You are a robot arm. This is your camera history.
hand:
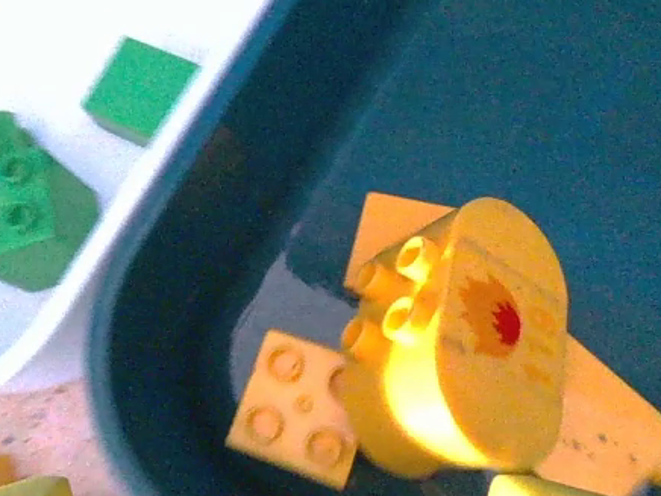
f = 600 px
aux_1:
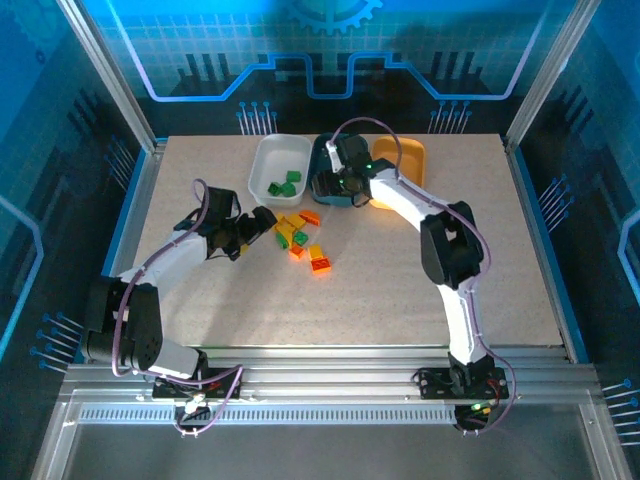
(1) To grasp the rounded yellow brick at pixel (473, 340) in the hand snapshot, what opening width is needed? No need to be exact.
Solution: 2 inches
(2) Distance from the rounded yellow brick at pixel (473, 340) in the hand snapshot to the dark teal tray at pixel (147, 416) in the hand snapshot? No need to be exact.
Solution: 3 inches
